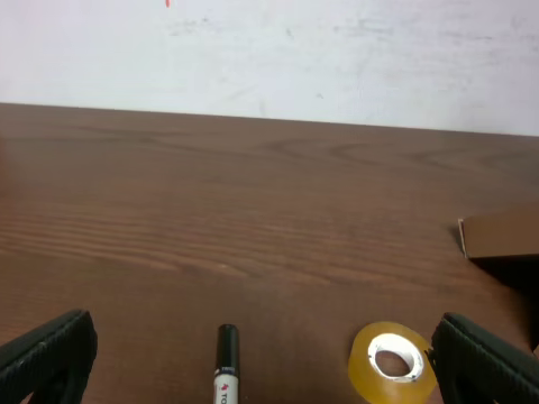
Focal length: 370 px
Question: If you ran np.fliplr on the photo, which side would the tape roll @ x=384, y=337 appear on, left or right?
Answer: left

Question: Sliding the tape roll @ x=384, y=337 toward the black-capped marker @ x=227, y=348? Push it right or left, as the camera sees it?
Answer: left

